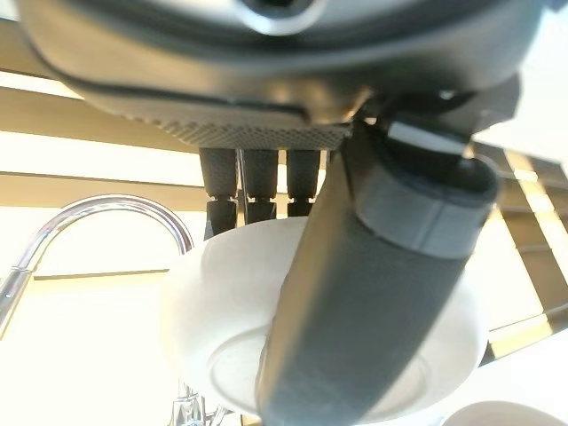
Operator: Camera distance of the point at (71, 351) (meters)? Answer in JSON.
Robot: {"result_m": 0.391}
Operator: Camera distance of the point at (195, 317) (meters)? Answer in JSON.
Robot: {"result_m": 0.108}
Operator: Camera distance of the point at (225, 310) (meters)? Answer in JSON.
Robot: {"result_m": 0.105}
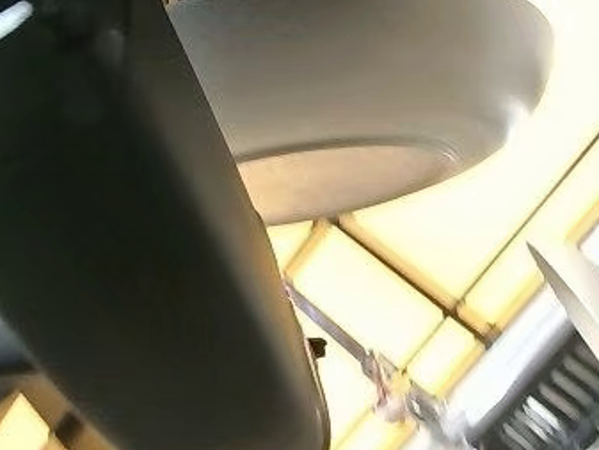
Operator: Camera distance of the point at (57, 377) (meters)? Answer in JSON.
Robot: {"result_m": 0.064}
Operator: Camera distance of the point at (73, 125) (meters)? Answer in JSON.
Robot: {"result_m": 0.049}
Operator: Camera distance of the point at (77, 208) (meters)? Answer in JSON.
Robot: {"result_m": 0.052}
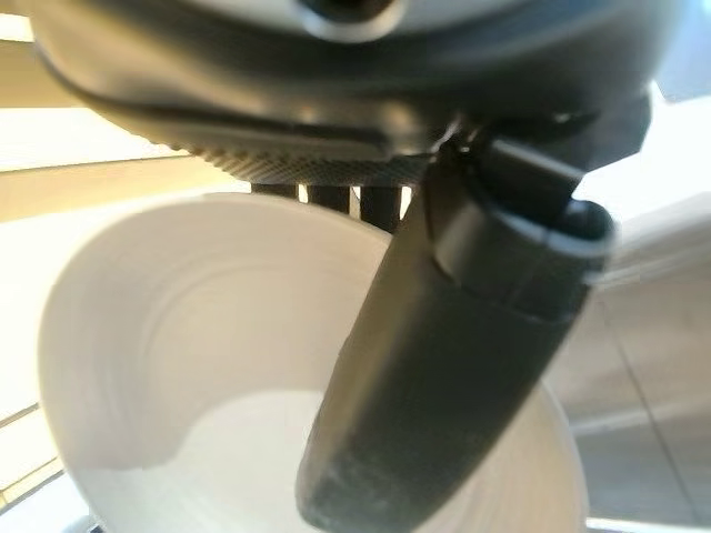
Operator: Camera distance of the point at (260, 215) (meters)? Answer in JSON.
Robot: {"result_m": 0.089}
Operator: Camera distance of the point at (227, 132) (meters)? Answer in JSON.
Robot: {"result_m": 0.059}
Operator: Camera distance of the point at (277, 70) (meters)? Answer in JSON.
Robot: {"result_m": 0.048}
